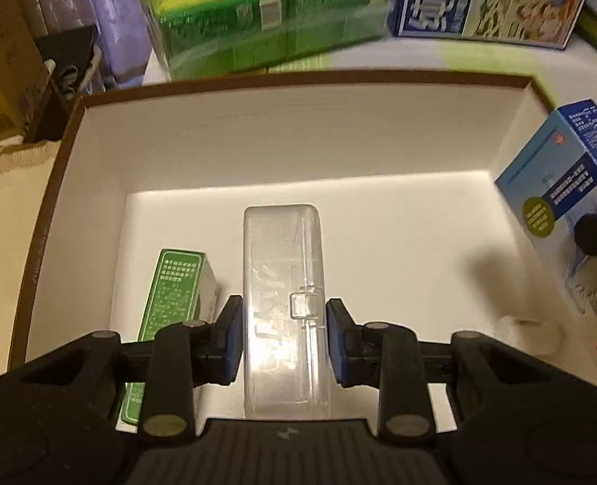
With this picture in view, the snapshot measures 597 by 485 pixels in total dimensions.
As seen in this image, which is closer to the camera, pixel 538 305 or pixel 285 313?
pixel 285 313

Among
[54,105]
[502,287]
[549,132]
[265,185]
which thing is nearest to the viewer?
[549,132]

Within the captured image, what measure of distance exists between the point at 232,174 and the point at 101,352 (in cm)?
26.8

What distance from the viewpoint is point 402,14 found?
0.438 m

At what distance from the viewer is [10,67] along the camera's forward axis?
2.487 ft

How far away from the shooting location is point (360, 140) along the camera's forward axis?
317 millimetres

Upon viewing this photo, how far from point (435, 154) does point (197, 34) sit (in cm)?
24.9

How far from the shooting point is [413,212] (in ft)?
1.127

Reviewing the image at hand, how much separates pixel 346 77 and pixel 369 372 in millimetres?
218

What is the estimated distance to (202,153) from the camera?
12.30 inches

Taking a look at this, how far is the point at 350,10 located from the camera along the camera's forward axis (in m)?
0.406

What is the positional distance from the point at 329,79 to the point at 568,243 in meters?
0.184

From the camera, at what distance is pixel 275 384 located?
13.1 centimetres

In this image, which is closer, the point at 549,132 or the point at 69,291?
the point at 549,132

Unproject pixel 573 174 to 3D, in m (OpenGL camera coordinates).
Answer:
(0.127, 0.028, -0.158)

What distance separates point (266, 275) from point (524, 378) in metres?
0.094

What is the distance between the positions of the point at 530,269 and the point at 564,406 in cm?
28.5

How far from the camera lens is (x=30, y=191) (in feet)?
2.291

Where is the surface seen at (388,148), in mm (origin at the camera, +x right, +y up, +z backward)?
(74, 76, -327)

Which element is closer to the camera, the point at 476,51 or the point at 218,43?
the point at 218,43

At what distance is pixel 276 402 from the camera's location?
12.8 centimetres

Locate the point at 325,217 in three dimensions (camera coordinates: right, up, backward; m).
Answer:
(0.022, 0.020, -0.341)

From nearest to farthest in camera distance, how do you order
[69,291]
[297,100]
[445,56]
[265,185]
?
[69,291] < [297,100] < [265,185] < [445,56]
